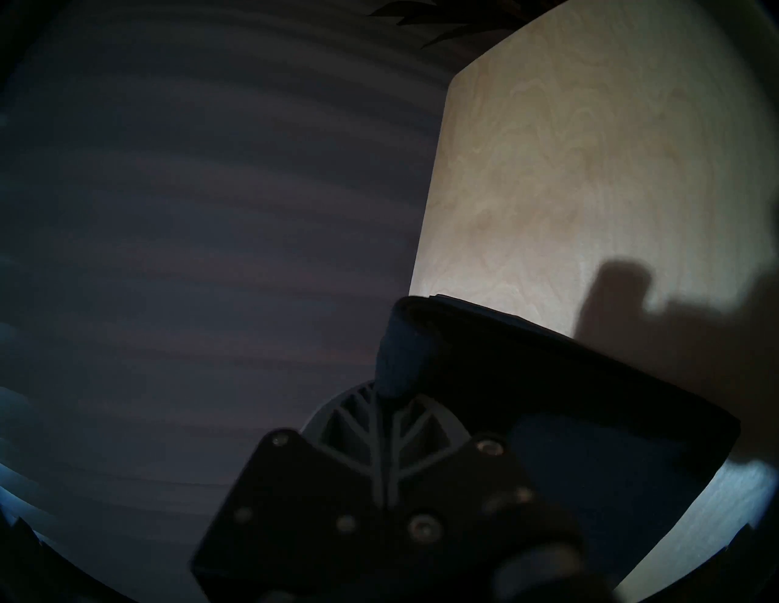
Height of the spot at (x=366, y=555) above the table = 163 millimeters
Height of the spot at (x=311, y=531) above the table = 171 millimeters
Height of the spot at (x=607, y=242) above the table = 0 millimeters
